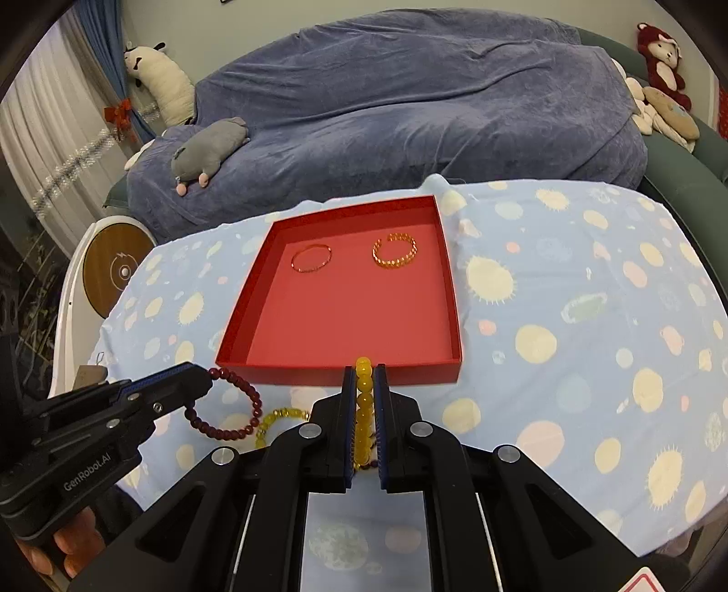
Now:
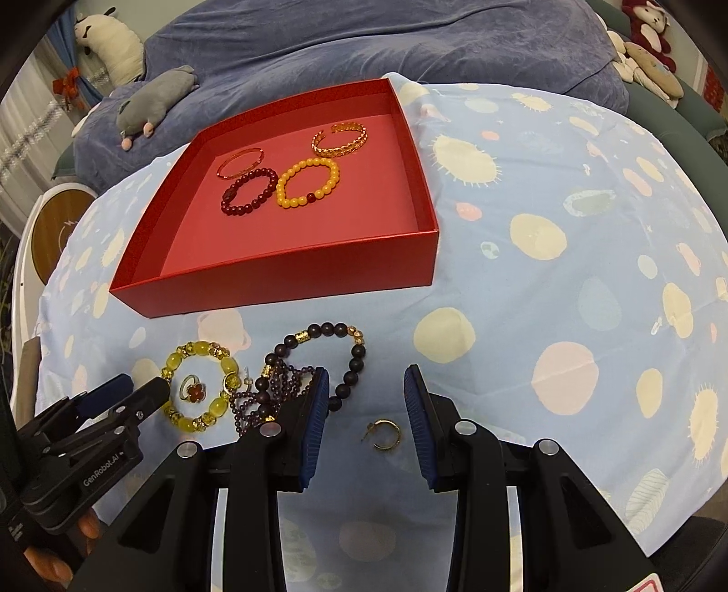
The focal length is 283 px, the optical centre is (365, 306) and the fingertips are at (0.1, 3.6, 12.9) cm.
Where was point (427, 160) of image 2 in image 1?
[461, 285]
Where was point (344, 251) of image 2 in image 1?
[398, 368]
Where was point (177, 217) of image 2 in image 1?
[260, 301]
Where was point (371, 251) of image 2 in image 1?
[416, 368]
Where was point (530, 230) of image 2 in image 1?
[530, 339]
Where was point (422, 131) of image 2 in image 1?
[459, 251]
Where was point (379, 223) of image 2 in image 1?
[423, 344]
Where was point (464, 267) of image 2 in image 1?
[479, 371]
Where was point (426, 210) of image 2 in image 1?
[455, 339]
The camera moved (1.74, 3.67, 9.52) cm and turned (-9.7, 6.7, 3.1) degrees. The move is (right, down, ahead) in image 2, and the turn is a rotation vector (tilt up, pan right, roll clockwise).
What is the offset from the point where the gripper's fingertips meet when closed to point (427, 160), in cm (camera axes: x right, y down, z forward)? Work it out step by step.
Same point in image 1: (461, 285)
Lens distortion: too large to triangulate
Depth by eye ≈ 20.8 cm
Right of the camera ≈ 5.2 cm
Down from the camera ≈ -12.0 cm
From the fingertips = (right, down, depth) − fingertips = (5.2, -12.0, 20.8) − (0.1, 3.6, 12.9) = (5.1, -15.6, 7.9) cm
Between the fingers? no
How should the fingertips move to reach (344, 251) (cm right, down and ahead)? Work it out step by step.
Same point in image 1: (398, 368)
Lens distortion: small
Corrected for the turn = (398, 368) rotated by (9.7, -6.7, -3.1) degrees = (366, 318)
Parallax in y = 318 − 251 = 67 px
Pixels from centre = 318 − 306 = 12 px
Depth = (focal length × move down − pixels from centre × move ahead) ÷ parallax = (283 × 3.67 − 12 × 9.52) ÷ 67 = (1038.61 − 114.24) ÷ 67 = 924.37 ÷ 67 = 13.8 cm
Right of the camera = (x − centre x) × depth ÷ focal length = (344 − 365) × 13.8 ÷ 283 = -1.0 cm
Down from the camera = (y − centre y) × depth ÷ focal length = (251 − 306) × 13.8 ÷ 283 = -2.7 cm
From the fingertips = (right, down, depth) − fingertips = (-1.0, -2.7, 13.8) − (0.1, 3.6, 12.9) = (-1.1, -6.3, 0.9) cm
Between the fingers? no
